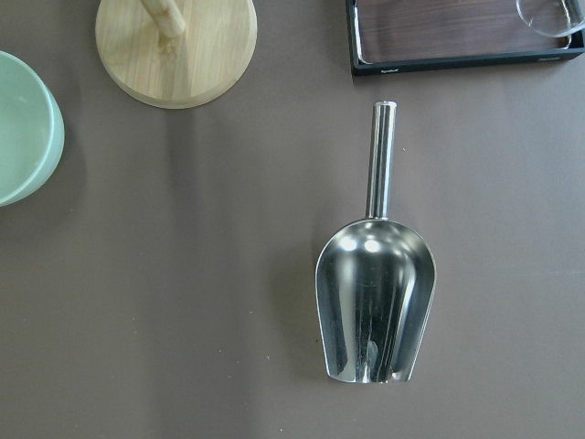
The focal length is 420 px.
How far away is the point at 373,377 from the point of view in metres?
0.355

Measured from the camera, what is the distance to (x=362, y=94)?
0.392 meters

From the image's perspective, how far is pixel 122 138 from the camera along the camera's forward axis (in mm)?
393

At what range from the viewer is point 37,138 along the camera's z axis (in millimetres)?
387

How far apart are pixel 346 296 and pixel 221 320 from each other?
115 millimetres

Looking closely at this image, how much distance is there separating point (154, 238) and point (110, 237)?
0.041 metres

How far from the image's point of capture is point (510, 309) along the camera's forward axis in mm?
375

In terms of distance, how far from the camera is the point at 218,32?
387mm

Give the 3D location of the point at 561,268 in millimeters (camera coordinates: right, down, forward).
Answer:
(240, 45, 377)

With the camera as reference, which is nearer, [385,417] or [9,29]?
[385,417]

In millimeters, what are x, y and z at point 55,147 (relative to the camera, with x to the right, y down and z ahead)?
(-195, -58, 345)

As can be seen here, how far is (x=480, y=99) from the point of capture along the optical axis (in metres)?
0.390

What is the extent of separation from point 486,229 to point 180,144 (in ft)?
0.951

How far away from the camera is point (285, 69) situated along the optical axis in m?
0.395

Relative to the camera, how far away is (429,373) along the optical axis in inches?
14.69

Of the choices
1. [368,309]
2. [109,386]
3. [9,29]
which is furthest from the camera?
[9,29]

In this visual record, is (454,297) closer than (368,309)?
No

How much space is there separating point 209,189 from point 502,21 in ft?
1.024

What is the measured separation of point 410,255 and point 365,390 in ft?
0.424

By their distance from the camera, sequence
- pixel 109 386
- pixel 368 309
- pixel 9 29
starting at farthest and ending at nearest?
pixel 9 29
pixel 109 386
pixel 368 309

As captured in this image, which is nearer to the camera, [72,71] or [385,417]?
[385,417]

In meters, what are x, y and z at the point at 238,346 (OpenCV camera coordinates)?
(-0.050, 0.114, 0.378)

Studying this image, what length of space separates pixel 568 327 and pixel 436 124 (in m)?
0.215
